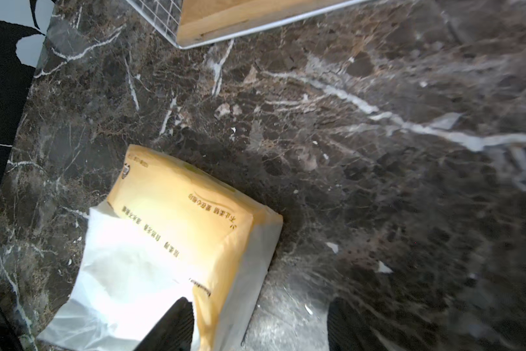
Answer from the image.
Distance between end-effector fingertips and the pale yellow tissue pack near (x=178, y=237)?
A. 3.3 cm B. 5.8 cm
Answer: B
